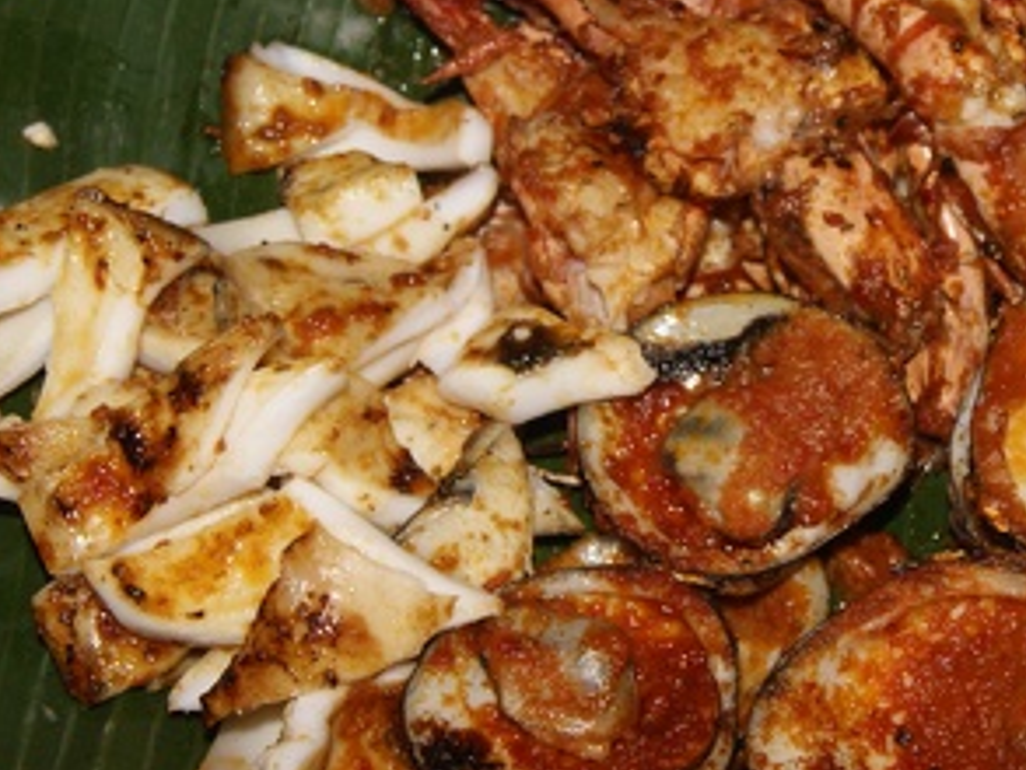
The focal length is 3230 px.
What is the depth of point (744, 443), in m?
0.544
